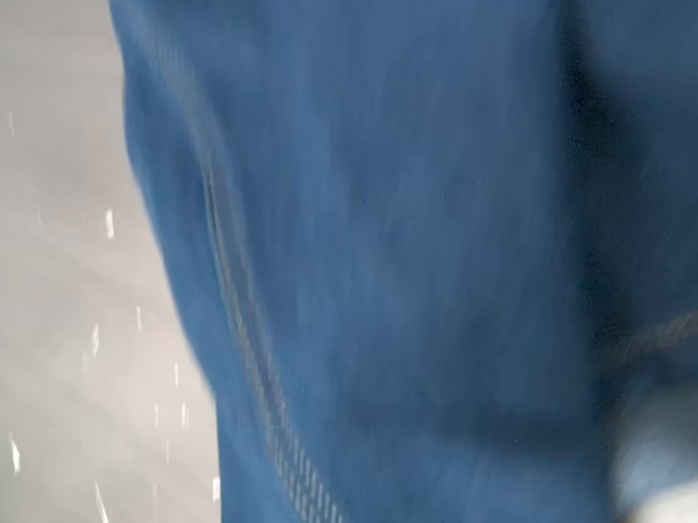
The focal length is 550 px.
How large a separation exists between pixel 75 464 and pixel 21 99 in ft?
0.651

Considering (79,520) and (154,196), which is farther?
(79,520)

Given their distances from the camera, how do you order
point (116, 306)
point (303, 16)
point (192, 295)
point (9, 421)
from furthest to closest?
point (9, 421)
point (116, 306)
point (192, 295)
point (303, 16)

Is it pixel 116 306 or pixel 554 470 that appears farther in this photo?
pixel 116 306

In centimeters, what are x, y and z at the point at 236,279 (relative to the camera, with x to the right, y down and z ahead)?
(-3.1, 0.5, 17.1)

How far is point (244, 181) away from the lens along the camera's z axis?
0.544 feet

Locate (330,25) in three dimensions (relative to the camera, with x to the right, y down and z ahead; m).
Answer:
(-0.003, -0.054, 0.144)

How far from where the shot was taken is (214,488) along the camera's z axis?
0.827 feet

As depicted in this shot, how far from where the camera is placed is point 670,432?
119 mm

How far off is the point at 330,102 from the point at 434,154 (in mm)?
31

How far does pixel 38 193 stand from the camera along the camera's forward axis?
35.6 cm

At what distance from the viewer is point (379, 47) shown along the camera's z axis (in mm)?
135

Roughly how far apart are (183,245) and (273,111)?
6.1 centimetres

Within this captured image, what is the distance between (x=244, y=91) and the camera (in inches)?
6.57

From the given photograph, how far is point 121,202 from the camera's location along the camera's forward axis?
11.57 inches

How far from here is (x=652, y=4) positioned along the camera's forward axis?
109 mm

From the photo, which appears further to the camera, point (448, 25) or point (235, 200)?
point (235, 200)

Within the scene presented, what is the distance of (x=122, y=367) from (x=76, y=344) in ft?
0.157

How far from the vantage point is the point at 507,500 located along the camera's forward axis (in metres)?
0.134

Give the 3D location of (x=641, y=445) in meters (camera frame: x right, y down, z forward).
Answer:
(0.072, 0.043, 0.123)

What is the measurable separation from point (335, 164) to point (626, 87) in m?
0.071

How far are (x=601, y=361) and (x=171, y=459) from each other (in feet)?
0.710

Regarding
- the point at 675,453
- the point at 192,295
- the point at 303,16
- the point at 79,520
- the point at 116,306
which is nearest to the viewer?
the point at 675,453
